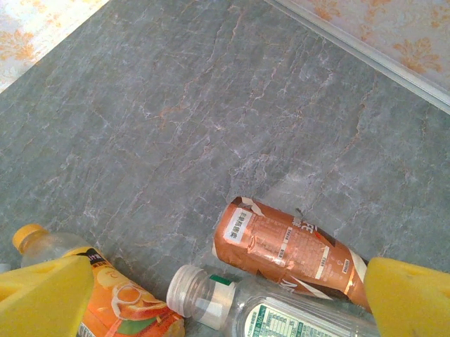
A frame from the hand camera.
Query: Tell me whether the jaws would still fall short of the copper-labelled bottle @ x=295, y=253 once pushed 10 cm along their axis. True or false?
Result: false
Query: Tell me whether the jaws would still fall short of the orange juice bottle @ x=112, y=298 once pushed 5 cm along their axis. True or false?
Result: true
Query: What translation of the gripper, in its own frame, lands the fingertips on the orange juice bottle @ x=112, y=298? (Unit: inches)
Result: left by 3.8 in, down by 5.1 in, forward by 3.5 in
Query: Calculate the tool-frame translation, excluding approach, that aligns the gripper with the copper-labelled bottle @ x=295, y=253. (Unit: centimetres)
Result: right by 5.0 cm, down by 7.5 cm
